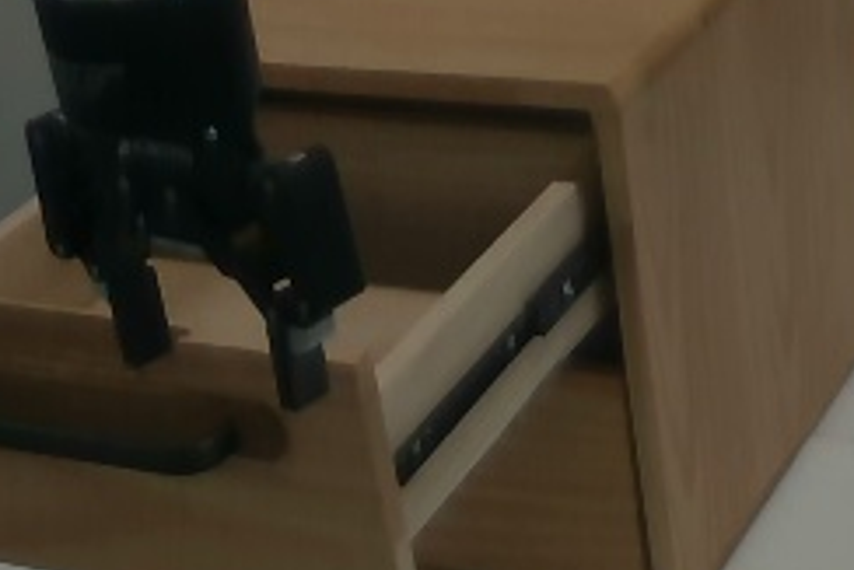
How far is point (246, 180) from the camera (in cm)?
77.4
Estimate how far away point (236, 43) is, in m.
0.76
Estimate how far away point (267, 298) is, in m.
0.79
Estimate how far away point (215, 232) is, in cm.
78.2
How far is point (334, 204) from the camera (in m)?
0.77
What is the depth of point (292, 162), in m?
0.76
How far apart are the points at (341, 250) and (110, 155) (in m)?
0.10
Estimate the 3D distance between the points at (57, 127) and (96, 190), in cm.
3.2
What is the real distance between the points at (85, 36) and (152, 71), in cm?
2.5
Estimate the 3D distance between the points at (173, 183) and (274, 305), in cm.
5.8
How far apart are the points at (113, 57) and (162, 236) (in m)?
0.09
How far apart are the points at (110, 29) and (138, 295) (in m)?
0.15
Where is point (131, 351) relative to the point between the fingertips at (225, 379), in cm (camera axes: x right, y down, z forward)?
-4.0, -1.2, 1.4
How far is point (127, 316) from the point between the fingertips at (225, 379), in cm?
4.9
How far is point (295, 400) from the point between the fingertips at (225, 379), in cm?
4.9
